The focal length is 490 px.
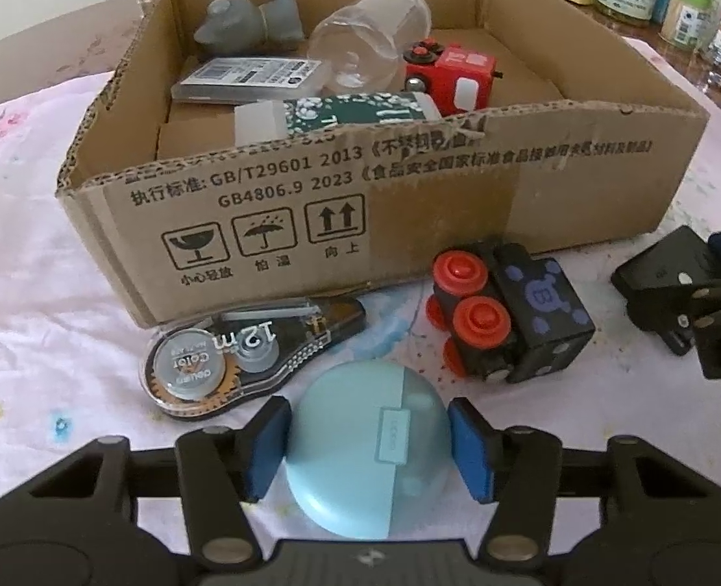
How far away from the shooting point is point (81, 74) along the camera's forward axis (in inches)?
13.84

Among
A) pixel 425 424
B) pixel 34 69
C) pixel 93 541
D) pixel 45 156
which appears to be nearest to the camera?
pixel 93 541

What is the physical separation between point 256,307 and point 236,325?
1.0 centimetres

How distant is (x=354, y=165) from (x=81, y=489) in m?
0.12

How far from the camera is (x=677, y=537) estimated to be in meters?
0.05

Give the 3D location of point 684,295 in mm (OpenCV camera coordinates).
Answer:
(123, 1, 154)

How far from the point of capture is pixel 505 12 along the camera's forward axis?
1.002 ft

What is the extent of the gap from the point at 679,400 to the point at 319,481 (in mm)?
146

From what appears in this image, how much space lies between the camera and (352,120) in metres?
0.18

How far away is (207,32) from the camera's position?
0.26 metres

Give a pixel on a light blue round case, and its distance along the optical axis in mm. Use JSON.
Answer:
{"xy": [370, 481], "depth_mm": 127}

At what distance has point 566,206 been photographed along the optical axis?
7.05 inches

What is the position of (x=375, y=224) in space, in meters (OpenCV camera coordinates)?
(0.005, -0.024, 0.166)

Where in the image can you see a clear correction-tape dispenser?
[246,357]

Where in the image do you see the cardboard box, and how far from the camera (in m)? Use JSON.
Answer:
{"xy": [377, 193], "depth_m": 0.155}

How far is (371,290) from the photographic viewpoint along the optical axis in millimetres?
196

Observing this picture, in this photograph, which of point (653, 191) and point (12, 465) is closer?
point (12, 465)

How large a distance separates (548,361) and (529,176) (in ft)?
0.22

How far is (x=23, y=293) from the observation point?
0.20 m

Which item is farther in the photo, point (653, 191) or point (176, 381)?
point (653, 191)
